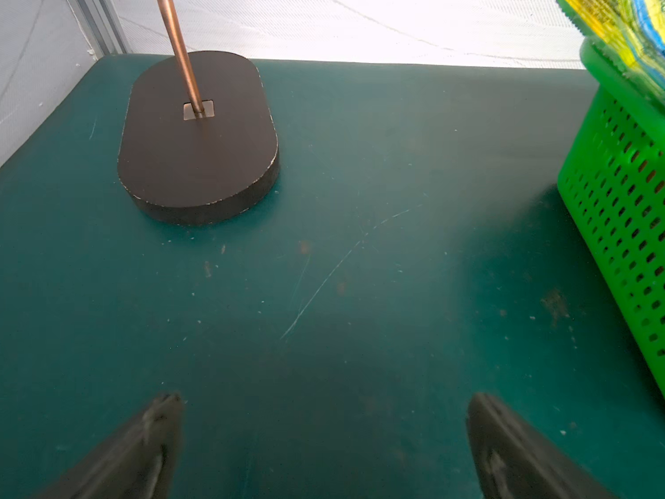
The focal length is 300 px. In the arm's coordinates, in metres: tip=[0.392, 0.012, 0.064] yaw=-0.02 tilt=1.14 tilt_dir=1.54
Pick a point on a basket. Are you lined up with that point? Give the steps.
Basket: at (659, 198)
Going straight down, the gripper lands at: (323, 438)
Offset right in the image ≈ 0.165 m
Offset up in the image ≈ 0.086 m
Image right, in the arm's axes = (cos(yaw), sin(yaw)) = (cos(-0.02), sin(-0.02)) = (1.000, -0.020)
Image up, in the arm's axes = (-sin(yaw), cos(yaw)) = (0.020, 1.000)
Move = offset right * image right + offset up * image up = 0.165 * (1.000, -0.020) + 0.086 * (0.020, 1.000) = (0.167, 0.083) m
Target = tip + move = (0.392, 0.012) + (0.167, 0.083) = (0.559, 0.095) m
Distance to move = sqrt(0.167^2 + 0.083^2) = 0.186 m
Lined up (within 0.02 m)? 0.186 >= 0.02, so no
